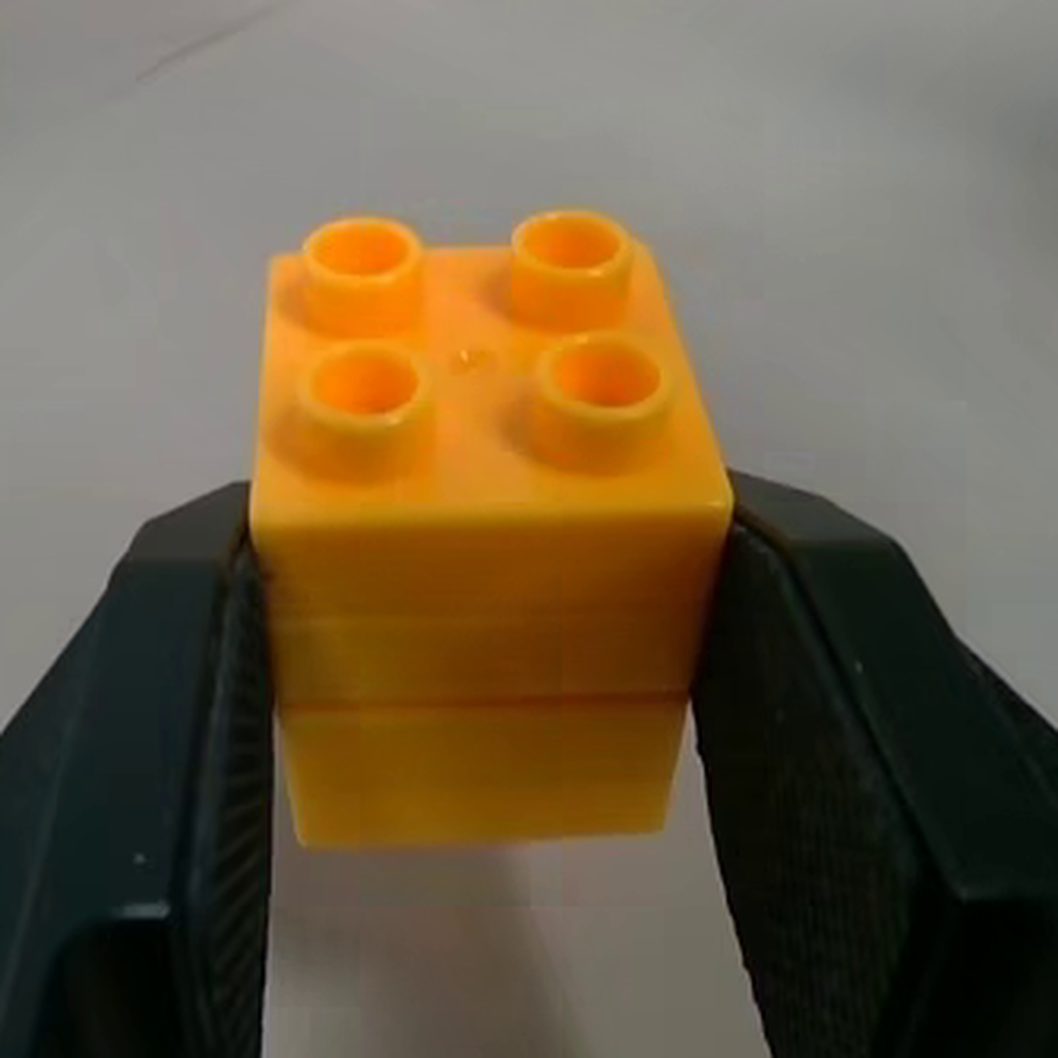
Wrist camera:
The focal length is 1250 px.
I'd like the real length of the orange cube, please. Answer: 5.1 cm
depth from camera for the orange cube Answer: 8.2 cm
Could you tell me the width of the orange cube? Answer: 3.1 cm
